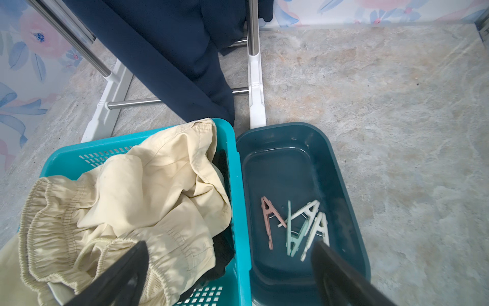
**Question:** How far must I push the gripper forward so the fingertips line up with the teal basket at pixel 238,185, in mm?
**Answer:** ~131 mm

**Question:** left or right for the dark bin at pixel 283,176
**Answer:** right

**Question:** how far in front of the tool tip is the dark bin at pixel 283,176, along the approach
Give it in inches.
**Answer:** ~8.5 in

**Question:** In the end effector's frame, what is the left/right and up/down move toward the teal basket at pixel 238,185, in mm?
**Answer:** right: 4 mm, down: 55 mm

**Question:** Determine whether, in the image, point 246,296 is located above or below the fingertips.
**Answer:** below

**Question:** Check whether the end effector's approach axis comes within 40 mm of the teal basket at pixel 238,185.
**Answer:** no

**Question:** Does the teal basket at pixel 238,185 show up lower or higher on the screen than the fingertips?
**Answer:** higher

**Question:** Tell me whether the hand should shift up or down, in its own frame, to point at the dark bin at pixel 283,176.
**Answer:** down

